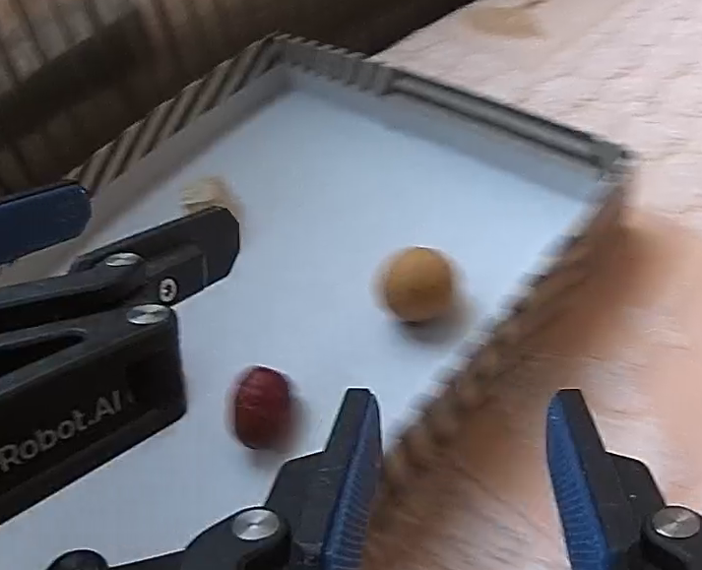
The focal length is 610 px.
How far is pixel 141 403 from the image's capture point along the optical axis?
9.1 centimetres

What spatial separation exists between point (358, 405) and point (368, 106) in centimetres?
22.3

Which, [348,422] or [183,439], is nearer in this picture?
[348,422]

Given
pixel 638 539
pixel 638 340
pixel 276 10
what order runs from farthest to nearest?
pixel 276 10, pixel 638 340, pixel 638 539

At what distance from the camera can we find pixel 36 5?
0.309 metres

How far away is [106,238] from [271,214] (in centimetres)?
9.4

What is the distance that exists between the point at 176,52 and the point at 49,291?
344 millimetres

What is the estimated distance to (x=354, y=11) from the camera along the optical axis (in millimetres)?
475

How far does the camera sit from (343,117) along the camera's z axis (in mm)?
316

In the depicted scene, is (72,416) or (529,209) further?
(529,209)

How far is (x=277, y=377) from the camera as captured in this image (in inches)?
7.97

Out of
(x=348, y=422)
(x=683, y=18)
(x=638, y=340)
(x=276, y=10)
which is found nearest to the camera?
(x=348, y=422)

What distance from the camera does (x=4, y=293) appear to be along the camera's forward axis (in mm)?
94

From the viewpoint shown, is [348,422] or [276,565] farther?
[348,422]

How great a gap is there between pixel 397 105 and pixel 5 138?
25.2 centimetres

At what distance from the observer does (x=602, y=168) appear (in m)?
0.218

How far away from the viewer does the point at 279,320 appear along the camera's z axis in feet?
0.780

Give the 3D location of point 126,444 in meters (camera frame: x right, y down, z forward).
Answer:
(-0.036, 0.025, 0.089)

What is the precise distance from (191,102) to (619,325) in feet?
0.796

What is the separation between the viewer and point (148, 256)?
0.127 meters

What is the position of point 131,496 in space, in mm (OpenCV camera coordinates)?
(-82, 76, 202)

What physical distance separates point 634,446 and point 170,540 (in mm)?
155

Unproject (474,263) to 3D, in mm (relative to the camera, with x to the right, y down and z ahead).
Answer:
(48, -8, 232)
